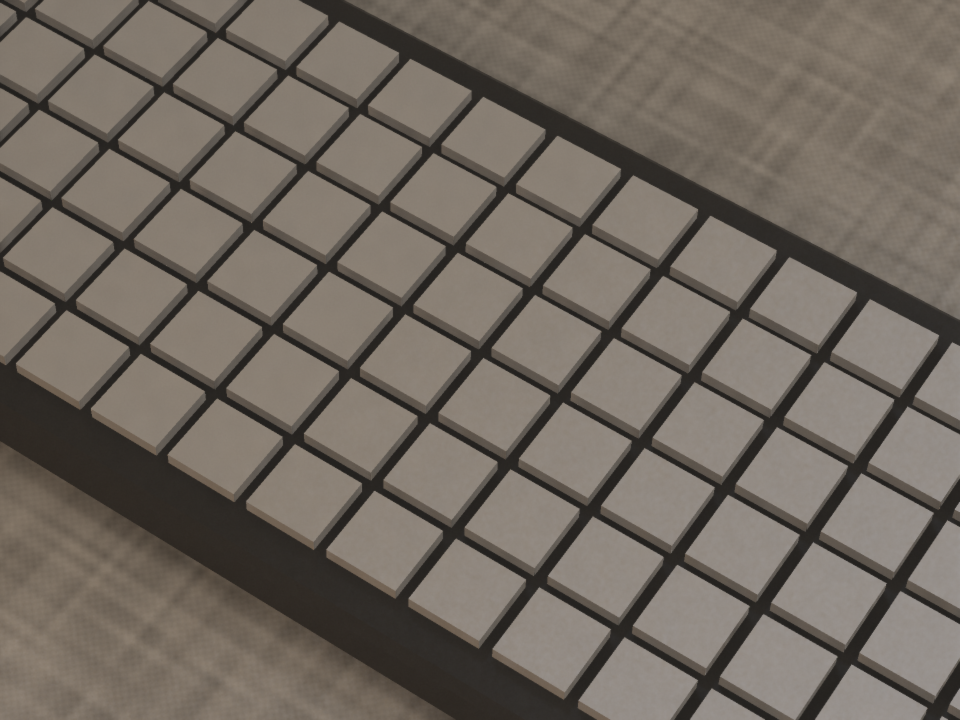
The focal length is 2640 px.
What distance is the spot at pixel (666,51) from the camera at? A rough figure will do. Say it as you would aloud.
sixty centimetres
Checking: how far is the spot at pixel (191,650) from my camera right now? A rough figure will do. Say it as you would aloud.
fifty-one centimetres
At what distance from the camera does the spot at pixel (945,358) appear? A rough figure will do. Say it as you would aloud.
fifty-three centimetres
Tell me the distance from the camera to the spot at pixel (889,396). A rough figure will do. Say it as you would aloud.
fifty-three centimetres
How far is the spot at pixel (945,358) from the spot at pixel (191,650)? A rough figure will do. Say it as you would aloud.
sixteen centimetres
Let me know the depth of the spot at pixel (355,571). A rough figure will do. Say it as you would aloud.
fifty centimetres
